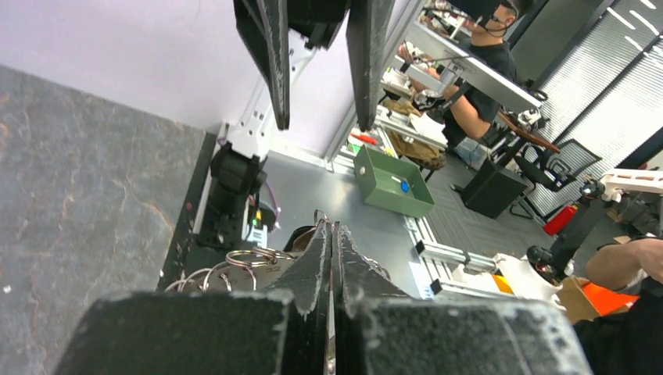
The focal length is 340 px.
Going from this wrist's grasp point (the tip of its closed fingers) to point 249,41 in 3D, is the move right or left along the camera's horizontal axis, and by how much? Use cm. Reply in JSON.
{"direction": "left", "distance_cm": 4.4}

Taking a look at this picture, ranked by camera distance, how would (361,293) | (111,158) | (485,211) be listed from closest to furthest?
(361,293), (111,158), (485,211)

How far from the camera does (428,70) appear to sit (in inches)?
36.85

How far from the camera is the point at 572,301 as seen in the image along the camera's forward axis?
1.841 metres

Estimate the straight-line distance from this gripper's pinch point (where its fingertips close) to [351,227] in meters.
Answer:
0.630

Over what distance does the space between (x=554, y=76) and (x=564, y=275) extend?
4.303m

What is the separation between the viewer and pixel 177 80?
0.762 metres

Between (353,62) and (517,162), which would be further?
(517,162)

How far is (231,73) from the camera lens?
2.531 feet

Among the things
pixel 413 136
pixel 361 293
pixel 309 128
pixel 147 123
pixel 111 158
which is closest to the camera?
pixel 361 293

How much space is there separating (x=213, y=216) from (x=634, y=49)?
477.4cm

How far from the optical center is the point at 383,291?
0.256 ft

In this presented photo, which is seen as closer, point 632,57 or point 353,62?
point 353,62

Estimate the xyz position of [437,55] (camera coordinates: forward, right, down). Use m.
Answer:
(0.901, 0.269, -0.356)

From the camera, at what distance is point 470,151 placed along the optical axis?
405.9cm

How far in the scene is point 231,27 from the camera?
71.2cm

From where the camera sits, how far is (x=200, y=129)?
0.794 m

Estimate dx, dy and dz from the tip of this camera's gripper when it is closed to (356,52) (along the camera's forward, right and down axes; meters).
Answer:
(0.011, 0.011, -0.083)

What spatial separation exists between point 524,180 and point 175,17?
320.6cm

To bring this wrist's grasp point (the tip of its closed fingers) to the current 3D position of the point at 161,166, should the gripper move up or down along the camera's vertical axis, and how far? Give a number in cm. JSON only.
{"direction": "up", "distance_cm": 6.1}

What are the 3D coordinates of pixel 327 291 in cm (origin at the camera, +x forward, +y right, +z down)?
(8.3, -0.2, 2.5)

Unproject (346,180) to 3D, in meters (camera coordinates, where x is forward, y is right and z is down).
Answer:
(0.926, 0.027, -0.022)

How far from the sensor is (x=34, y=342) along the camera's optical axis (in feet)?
1.190

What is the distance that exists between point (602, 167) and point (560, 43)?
1.574 meters

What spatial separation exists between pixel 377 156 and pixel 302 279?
934 mm

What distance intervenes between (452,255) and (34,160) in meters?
0.848

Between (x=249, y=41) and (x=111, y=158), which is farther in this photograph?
(x=111, y=158)
